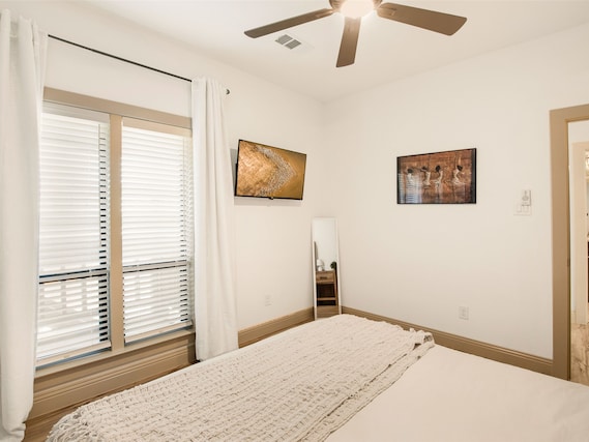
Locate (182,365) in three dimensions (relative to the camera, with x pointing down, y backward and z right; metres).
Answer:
(1.23, -2.63, -0.95)

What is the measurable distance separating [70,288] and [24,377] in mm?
559

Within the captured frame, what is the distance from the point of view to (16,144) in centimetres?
181

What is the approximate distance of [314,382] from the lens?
1.42m

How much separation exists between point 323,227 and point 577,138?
114 inches

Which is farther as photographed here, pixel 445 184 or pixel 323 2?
pixel 445 184

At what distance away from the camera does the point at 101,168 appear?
2.26 meters

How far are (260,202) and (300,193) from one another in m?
0.53

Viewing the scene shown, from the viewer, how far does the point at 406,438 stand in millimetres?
1103

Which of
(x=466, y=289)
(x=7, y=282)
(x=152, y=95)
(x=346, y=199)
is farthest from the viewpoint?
(x=346, y=199)

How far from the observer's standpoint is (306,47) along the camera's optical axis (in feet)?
8.59

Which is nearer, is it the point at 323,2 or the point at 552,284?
the point at 323,2

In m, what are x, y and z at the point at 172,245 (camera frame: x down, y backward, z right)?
(0.21, -2.63, -1.04)

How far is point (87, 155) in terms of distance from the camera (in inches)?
86.2

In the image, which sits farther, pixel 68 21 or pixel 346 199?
pixel 346 199

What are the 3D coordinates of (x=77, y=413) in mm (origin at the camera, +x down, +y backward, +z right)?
(753, -1206, -851)

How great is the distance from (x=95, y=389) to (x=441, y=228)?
3.20m

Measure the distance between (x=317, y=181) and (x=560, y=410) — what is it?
3.10 meters

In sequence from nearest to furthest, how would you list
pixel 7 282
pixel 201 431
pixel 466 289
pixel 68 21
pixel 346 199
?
pixel 201 431, pixel 7 282, pixel 68 21, pixel 466 289, pixel 346 199

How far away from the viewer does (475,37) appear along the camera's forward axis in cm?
253

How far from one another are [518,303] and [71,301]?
11.4 ft

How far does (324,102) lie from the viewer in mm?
4018

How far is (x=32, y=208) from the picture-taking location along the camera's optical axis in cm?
184
